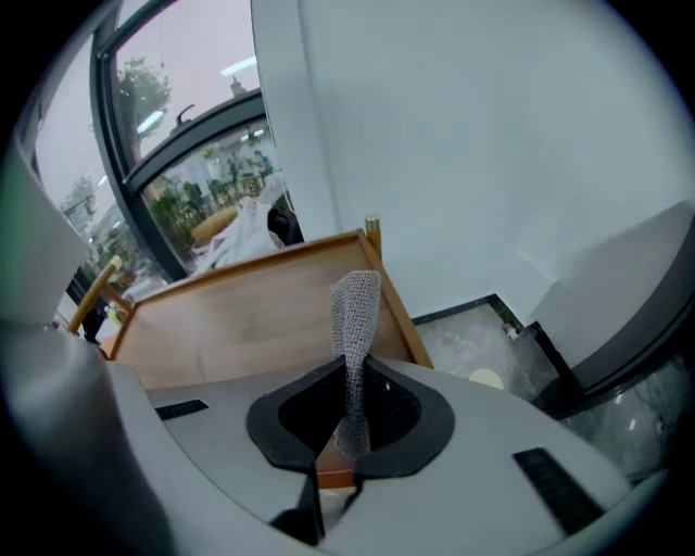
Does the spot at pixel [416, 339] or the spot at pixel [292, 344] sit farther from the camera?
the spot at pixel [292, 344]
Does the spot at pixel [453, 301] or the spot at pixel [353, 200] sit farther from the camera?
the spot at pixel [453, 301]
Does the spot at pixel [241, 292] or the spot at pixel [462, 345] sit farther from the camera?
the spot at pixel [462, 345]
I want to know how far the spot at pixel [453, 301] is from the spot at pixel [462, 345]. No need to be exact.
27 centimeters
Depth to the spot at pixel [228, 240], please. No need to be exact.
54 centimeters
